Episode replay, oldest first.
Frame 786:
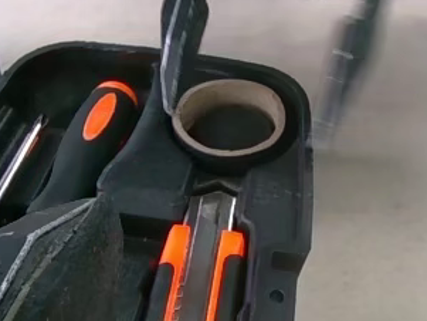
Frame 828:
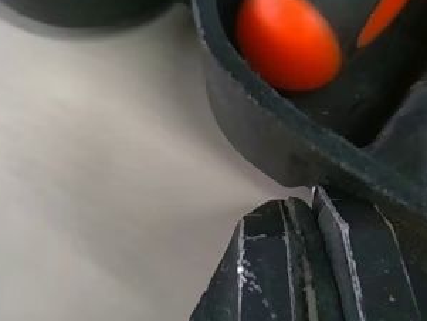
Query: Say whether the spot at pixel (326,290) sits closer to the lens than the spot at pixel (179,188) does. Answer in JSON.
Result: {"estimate": true}
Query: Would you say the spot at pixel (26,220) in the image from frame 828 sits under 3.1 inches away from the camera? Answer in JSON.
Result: {"estimate": false}
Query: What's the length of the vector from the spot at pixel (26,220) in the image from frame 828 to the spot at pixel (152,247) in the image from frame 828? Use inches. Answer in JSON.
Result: {"estimate_in": 1.0}
